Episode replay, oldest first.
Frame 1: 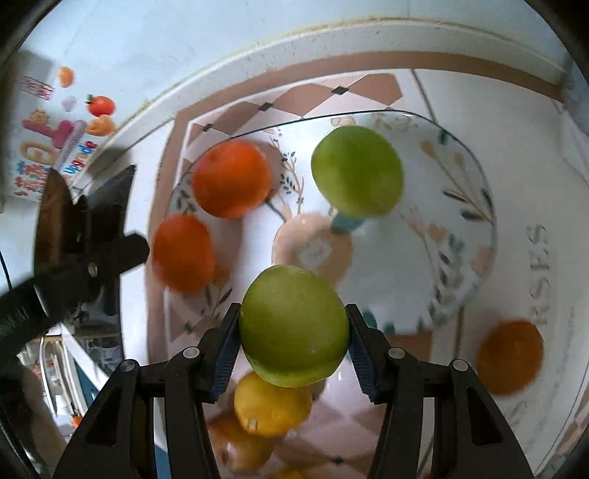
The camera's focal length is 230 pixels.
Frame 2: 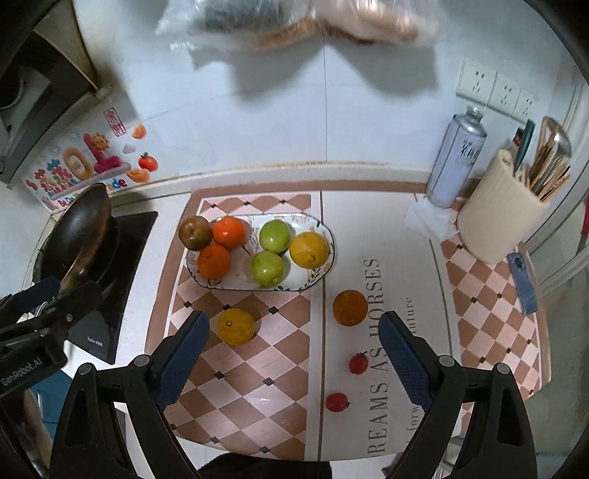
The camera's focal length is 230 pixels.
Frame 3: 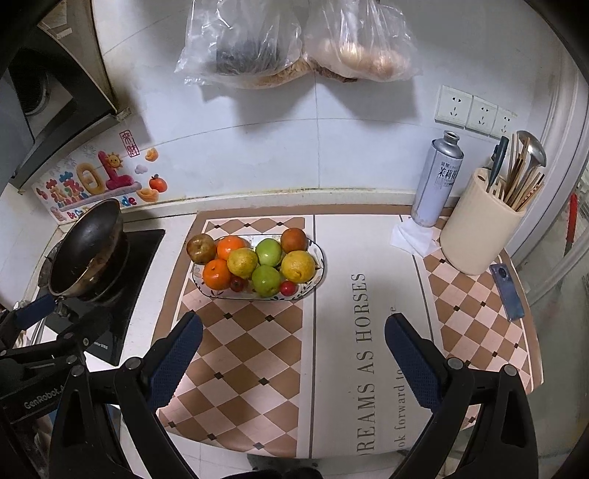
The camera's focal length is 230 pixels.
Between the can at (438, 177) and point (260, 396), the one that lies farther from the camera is the can at (438, 177).
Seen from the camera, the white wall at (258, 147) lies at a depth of 0.466 m.
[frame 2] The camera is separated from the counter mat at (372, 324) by 0.338 m.
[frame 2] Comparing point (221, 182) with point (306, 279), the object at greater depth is point (221, 182).
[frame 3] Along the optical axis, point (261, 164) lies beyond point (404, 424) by 0.246 m.
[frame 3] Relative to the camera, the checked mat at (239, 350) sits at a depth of 0.371 m.
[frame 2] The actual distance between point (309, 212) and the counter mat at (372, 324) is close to 0.255 m.
